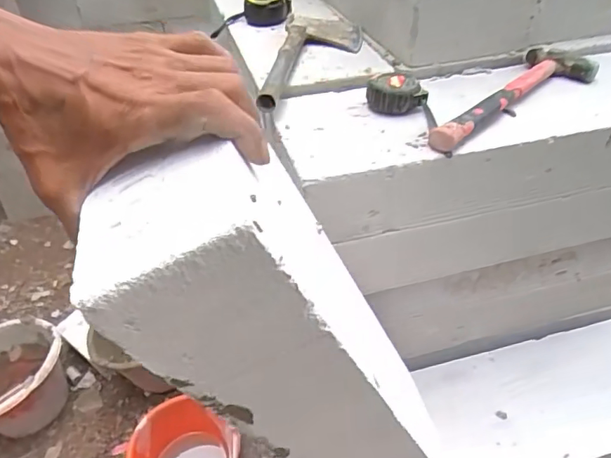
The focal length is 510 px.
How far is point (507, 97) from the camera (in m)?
0.597
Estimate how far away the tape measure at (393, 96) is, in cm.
62.9
